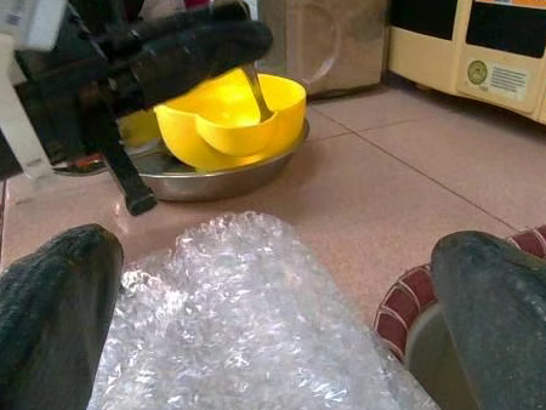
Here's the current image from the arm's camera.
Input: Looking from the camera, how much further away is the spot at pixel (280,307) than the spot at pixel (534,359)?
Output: About 10.8 centimetres.
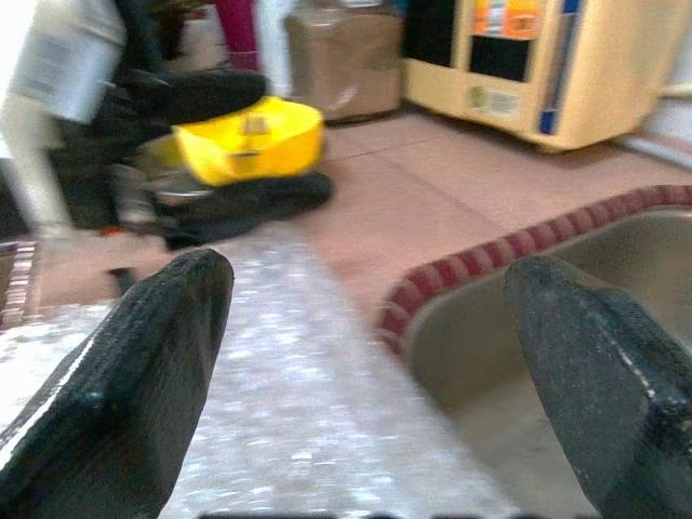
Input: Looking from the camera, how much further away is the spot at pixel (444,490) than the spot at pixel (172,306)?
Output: About 4.0 centimetres.
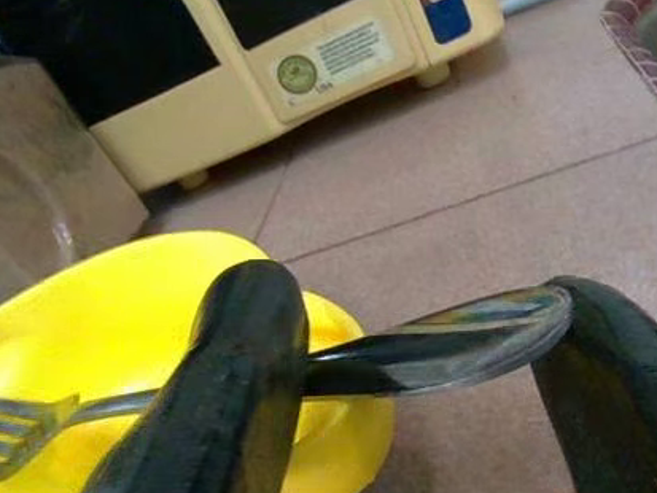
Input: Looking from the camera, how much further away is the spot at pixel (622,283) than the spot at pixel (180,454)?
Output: About 10.8 centimetres.
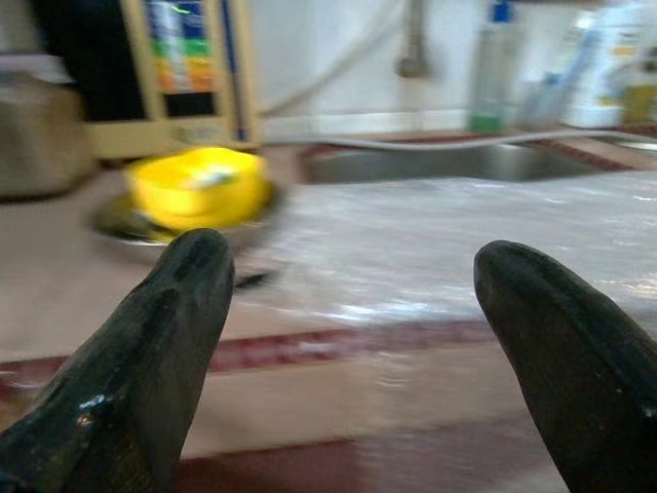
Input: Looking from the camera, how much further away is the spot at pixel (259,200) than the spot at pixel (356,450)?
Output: About 9.2 centimetres.
